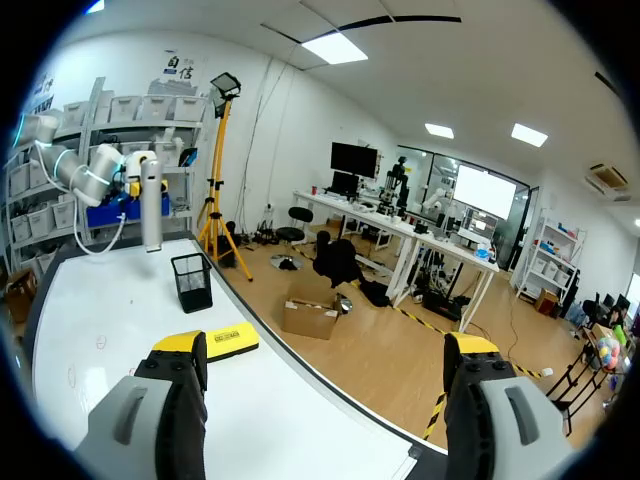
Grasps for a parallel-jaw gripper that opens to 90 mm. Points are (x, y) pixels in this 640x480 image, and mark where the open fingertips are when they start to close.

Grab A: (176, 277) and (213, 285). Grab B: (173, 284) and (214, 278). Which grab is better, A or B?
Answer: B

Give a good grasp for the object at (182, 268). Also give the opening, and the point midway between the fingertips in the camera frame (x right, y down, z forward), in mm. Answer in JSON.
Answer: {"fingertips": [[171, 278], [211, 272]], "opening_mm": 90, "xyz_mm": [-277, 64, 371]}

